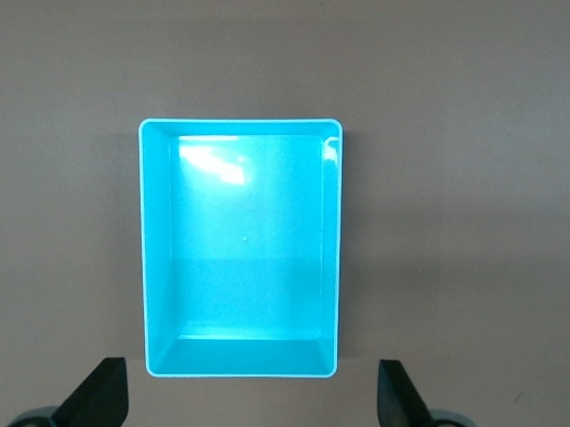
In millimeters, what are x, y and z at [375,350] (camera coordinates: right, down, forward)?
(136, 208, 641)

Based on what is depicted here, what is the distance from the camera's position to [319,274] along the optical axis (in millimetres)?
627

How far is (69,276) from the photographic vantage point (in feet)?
2.036

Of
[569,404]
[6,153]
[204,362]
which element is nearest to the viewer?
[204,362]

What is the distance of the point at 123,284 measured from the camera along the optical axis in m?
0.624

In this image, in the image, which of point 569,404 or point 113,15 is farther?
point 569,404

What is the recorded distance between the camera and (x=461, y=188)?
2.035ft

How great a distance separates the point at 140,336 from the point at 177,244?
0.504 ft

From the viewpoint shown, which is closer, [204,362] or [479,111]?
[204,362]

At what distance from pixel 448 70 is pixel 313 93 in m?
0.193

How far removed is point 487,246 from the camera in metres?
0.629

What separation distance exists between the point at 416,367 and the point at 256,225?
327 millimetres

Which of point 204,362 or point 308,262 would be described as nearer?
point 204,362

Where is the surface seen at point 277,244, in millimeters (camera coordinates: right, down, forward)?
(-12, 45, 621)

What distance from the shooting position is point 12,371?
2.073 ft

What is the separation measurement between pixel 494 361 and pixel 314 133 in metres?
0.442

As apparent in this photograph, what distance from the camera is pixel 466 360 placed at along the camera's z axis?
0.645 meters

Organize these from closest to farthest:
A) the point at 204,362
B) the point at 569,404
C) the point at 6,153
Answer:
the point at 204,362, the point at 6,153, the point at 569,404

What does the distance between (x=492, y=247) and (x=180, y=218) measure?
460 mm

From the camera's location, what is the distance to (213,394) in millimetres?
642

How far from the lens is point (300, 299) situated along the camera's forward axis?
630mm

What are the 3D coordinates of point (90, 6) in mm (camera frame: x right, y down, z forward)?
(-269, -287, 586)

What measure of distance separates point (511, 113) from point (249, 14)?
0.395m
